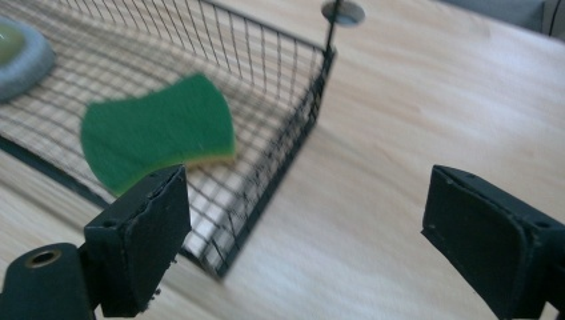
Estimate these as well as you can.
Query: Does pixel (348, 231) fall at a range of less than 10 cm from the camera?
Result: No
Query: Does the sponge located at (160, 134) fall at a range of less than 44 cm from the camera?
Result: Yes
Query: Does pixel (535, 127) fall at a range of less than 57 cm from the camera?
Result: Yes
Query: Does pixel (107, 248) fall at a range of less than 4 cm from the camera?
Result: No
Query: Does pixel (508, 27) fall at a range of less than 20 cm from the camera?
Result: No
